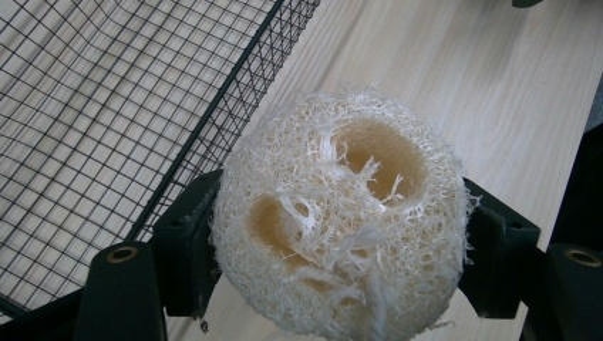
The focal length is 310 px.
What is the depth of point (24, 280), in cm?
20.9
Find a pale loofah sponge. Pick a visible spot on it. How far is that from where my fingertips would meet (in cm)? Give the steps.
Where the fingertips would meet: at (327, 191), depth ~ 11.4 cm
Pale loofah sponge: at (342, 202), depth ~ 6.9 cm
Ahead = object depth - fingertip depth = 6.9 - 11.4 = -4.5 cm
Right of the fingertips ~ -0.1 cm
Down from the fingertips ~ 0.0 cm
Distance = sqrt(ahead**2 + right**2 + down**2) = sqrt((-4.5)**2 + (-0.1)**2 + 0.0**2) = 4.5 cm
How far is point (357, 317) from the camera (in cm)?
6.6
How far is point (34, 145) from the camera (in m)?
0.23
